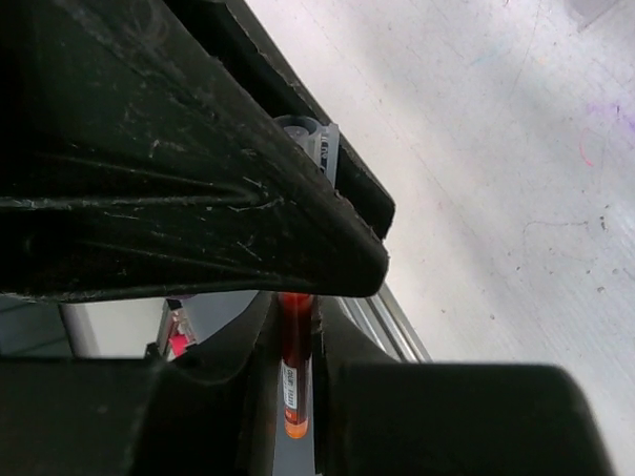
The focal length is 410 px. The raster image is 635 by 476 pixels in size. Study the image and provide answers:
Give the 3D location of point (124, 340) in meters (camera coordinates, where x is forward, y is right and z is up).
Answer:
(2.093, -0.989, -0.527)

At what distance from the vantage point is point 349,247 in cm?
8.7

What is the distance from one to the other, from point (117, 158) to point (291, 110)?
3.7 cm

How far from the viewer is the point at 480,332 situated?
263 mm

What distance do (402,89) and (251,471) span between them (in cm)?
24.9

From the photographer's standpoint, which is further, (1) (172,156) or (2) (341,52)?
(2) (341,52)

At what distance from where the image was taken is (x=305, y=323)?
0.118 metres

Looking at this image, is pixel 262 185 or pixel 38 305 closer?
pixel 262 185

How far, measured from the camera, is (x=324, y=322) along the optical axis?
0.329 feet

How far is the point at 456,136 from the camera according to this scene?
0.245 m

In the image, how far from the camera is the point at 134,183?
77mm

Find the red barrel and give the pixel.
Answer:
(294,386)

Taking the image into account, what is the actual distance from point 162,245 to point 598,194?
19.6 cm

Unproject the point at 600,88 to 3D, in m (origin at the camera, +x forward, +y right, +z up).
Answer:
(0.181, 0.126, 0.067)

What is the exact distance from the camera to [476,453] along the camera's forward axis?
1.18 inches

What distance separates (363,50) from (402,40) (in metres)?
0.036

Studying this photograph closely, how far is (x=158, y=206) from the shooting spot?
82 millimetres

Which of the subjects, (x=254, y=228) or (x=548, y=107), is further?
(x=548, y=107)
